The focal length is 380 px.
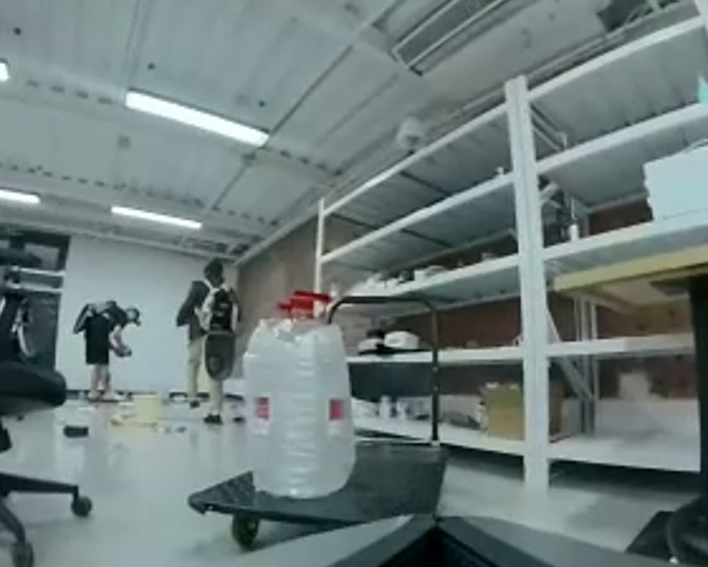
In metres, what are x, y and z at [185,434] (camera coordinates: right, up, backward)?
(-1.300, -1.096, -2.707)

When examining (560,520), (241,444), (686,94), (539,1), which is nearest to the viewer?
(560,520)

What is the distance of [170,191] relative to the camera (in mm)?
5248

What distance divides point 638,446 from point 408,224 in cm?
176.4

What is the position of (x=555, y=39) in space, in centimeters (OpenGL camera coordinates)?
(120.9, 161.9, -205.5)

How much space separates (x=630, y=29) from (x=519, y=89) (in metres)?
0.955

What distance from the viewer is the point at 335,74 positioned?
3089 millimetres

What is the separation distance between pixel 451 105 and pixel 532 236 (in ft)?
6.511

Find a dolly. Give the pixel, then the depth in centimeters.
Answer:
[372,494], 87.0 centimeters

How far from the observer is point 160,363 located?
607.7cm

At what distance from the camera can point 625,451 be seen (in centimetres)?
113.3

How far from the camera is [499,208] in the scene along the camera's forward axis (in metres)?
2.056

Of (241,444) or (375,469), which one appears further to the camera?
(241,444)

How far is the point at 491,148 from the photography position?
2.210m

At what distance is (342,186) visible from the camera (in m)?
4.432

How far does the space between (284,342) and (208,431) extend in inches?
93.68

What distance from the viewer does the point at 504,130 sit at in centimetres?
202.6

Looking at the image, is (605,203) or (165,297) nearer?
(605,203)
